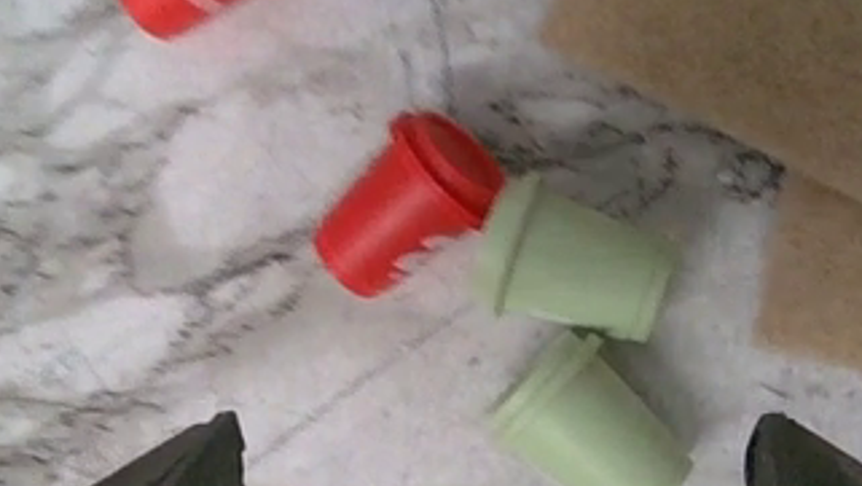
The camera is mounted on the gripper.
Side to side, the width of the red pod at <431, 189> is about 25 mm.
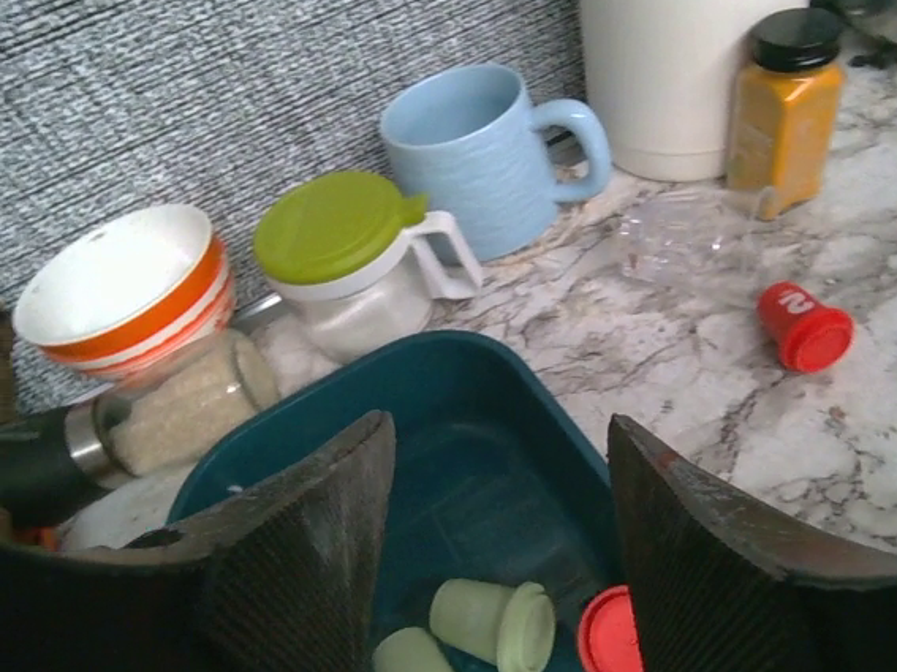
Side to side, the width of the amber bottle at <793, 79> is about 53 mm.
